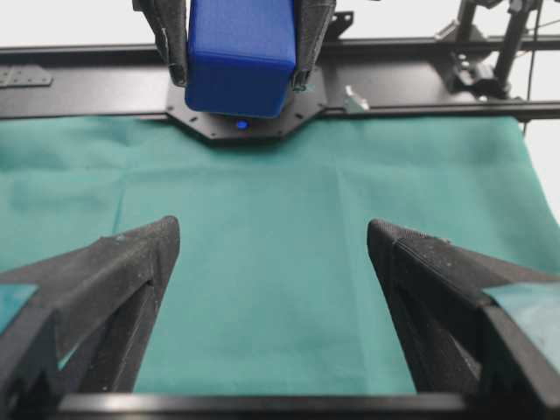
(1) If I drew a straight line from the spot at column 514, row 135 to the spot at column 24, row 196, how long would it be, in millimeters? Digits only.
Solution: 573
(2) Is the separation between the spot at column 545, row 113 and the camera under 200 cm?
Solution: Yes.
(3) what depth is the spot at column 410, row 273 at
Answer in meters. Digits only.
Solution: 0.131
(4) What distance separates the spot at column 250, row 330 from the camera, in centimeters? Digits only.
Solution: 49.5
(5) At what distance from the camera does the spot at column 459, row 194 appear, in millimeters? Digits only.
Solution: 609
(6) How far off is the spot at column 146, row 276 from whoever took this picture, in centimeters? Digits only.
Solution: 13.4
